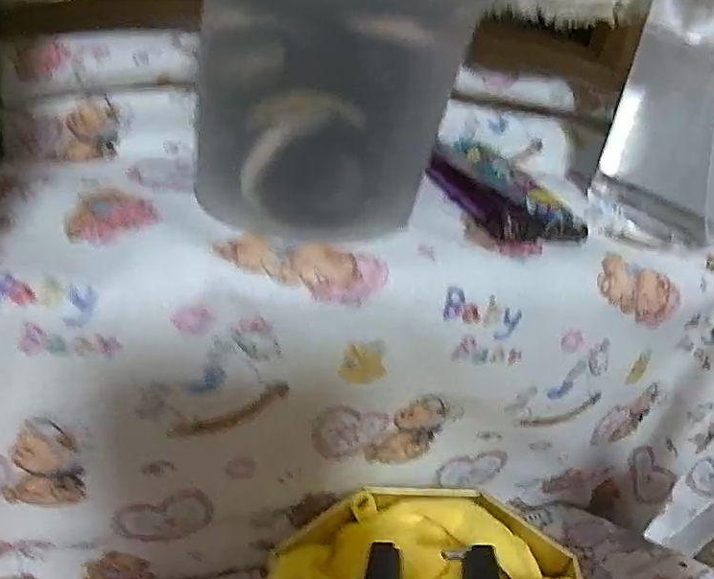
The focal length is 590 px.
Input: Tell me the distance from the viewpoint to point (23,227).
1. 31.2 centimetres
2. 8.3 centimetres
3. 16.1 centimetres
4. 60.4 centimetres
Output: 3. 16.1 centimetres
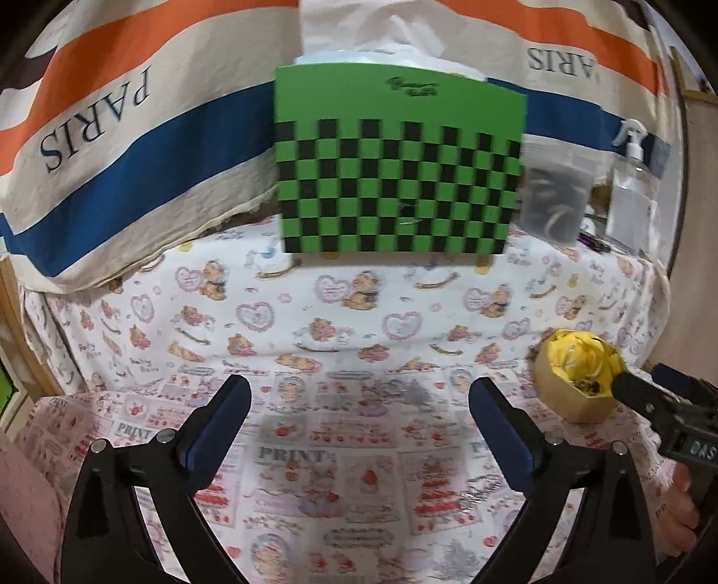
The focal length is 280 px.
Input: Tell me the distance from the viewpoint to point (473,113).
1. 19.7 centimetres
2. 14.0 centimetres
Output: 2. 14.0 centimetres
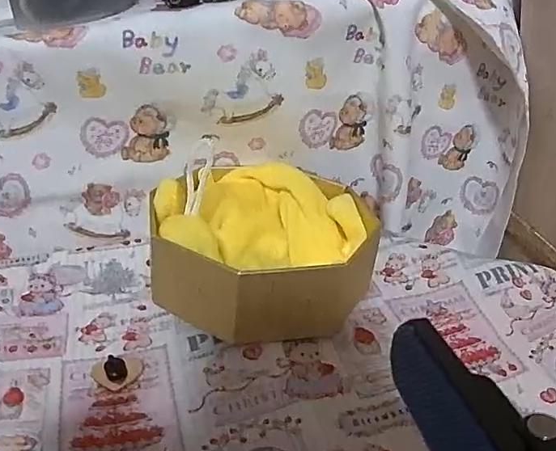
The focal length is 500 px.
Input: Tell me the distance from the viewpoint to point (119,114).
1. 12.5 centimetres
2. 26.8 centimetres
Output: 2. 26.8 centimetres
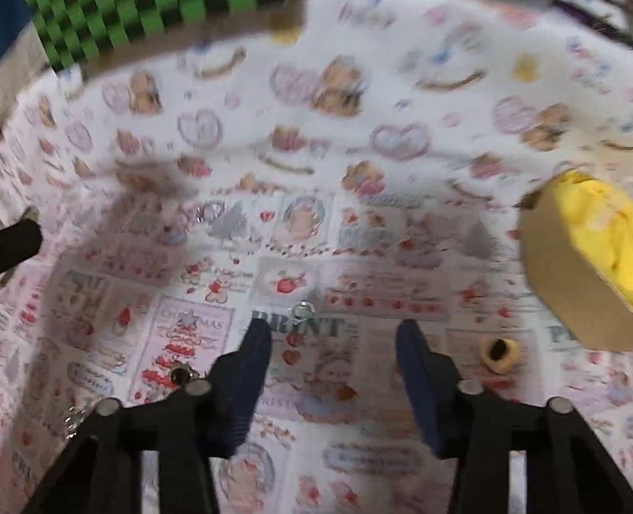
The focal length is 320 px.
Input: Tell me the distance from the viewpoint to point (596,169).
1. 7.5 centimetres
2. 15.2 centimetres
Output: 2. 15.2 centimetres
